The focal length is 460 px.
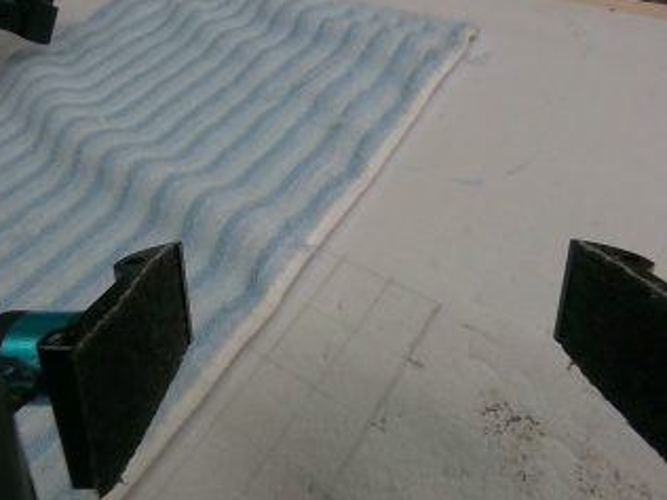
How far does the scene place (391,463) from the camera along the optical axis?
5.04 inches

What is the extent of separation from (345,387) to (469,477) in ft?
0.140

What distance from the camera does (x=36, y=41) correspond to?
280 millimetres

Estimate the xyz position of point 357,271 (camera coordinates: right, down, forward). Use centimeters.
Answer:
(0.9, 0.8, 17.2)

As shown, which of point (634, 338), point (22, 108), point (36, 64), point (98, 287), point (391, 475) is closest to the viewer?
point (634, 338)

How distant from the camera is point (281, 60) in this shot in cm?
27.5

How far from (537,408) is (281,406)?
7.6 cm

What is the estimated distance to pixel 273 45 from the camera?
288mm

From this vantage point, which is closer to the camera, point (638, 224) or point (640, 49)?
point (638, 224)

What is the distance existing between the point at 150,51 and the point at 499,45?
21.9 cm

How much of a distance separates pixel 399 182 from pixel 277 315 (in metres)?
0.083

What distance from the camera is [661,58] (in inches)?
10.20

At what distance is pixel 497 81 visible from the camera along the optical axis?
0.250 m

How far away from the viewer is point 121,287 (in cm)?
7.7

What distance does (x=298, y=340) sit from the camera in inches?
6.04

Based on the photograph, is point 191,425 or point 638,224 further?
point 638,224

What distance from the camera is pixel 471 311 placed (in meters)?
0.159

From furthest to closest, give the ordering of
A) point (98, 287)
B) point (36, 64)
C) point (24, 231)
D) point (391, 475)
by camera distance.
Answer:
point (36, 64), point (24, 231), point (98, 287), point (391, 475)

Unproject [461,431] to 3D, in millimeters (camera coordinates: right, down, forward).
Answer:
(37, 52, 133)

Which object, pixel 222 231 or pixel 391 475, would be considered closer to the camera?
pixel 391 475

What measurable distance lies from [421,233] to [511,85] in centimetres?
12.0

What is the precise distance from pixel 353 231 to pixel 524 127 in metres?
0.107

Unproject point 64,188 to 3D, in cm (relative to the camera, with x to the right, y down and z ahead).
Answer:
(-12.3, -2.8, 20.6)
